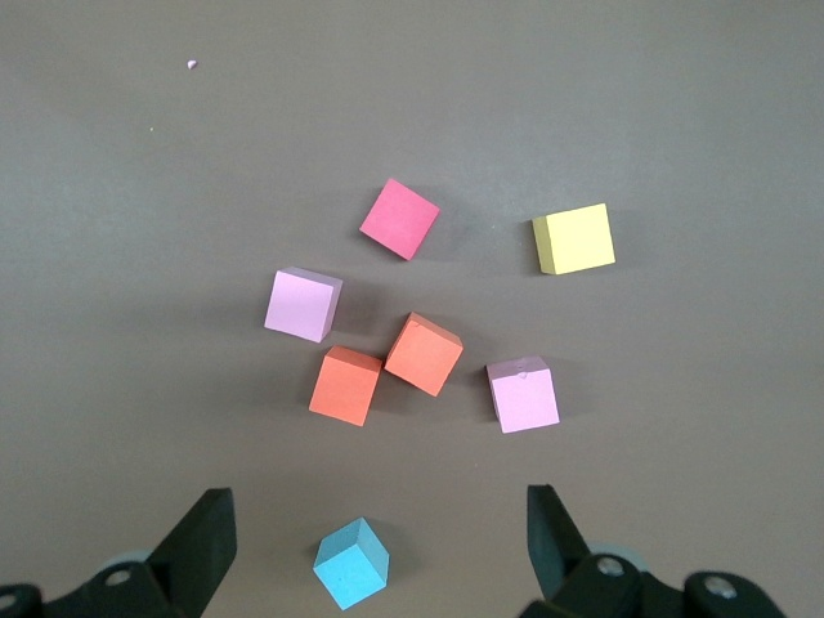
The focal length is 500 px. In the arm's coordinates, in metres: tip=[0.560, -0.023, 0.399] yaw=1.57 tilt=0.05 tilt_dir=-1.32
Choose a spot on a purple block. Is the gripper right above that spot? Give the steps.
Purple block: at (522, 380)
Spot straight below the gripper: (419, 326)
Offset right in the image ≈ 0.105 m
Offset up in the image ≈ -0.057 m
Image right, in the arm's axes = (cos(yaw), sin(yaw)) = (cos(1.57), sin(1.57)) = (0.001, 1.000)
Image up, in the arm's axes = (-sin(yaw), cos(yaw)) = (-1.000, 0.001)
Move = offset right * image right + offset up * image up = 0.105 * (0.001, 1.000) + (-0.057) * (-1.000, 0.001) = (0.057, 0.105) m
Target = tip + move = (0.560, -0.023) + (0.057, 0.105) = (0.617, 0.082) m
Distance to move = sqrt(0.057^2 + 0.105^2) = 0.119 m
Lined up (within 0.02 m)? 0.119 >= 0.02, so no
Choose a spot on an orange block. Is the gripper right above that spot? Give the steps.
Orange block: at (425, 353)
Spot straight below the gripper: (419, 326)
Offset right in the image ≈ 0.007 m
Offset up in the image ≈ -0.028 m
Image right, in the arm's axes = (cos(yaw), sin(yaw)) = (cos(1.57), sin(1.57)) = (0.001, 1.000)
Image up, in the arm's axes = (-sin(yaw), cos(yaw)) = (-1.000, 0.001)
Move = offset right * image right + offset up * image up = 0.007 * (0.001, 1.000) + (-0.028) * (-1.000, 0.001) = (0.028, 0.007) m
Target = tip + move = (0.560, -0.023) + (0.028, 0.007) = (0.588, -0.016) m
Distance to move = sqrt(0.028^2 + 0.007^2) = 0.029 m
Lined up (within 0.02 m)? 0.029 >= 0.02, so no
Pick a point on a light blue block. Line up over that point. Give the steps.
Light blue block: at (353, 559)
Spot straight below the gripper: (419, 326)
Offset right in the image ≈ -0.074 m
Offset up in the image ≈ -0.259 m
Image right, in the arm's axes = (cos(yaw), sin(yaw)) = (cos(1.57), sin(1.57)) = (0.001, 1.000)
Image up, in the arm's axes = (-sin(yaw), cos(yaw)) = (-1.000, 0.001)
Move = offset right * image right + offset up * image up = -0.074 * (0.001, 1.000) + (-0.259) * (-1.000, 0.001) = (0.259, -0.074) m
Target = tip + move = (0.560, -0.023) + (0.259, -0.074) = (0.819, -0.097) m
Distance to move = sqrt(0.259^2 + (-0.074)^2) = 0.269 m
Lined up before moving (within 0.02 m)? 0.269 >= 0.02, so no
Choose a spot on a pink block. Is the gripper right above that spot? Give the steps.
Pink block: at (399, 222)
Spot straight below the gripper: (419, 326)
Offset right in the image ≈ -0.018 m
Offset up in the image ≈ 0.104 m
Image right, in the arm's axes = (cos(yaw), sin(yaw)) = (cos(1.57), sin(1.57)) = (0.001, 1.000)
Image up, in the arm's axes = (-sin(yaw), cos(yaw)) = (-1.000, 0.001)
Move = offset right * image right + offset up * image up = -0.018 * (0.001, 1.000) + 0.104 * (-1.000, 0.001) = (-0.104, -0.018) m
Target = tip + move = (0.560, -0.023) + (-0.104, -0.018) = (0.456, -0.041) m
Distance to move = sqrt((-0.104)^2 + (-0.018)^2) = 0.106 m
Lined up (within 0.02 m)? 0.106 >= 0.02, so no
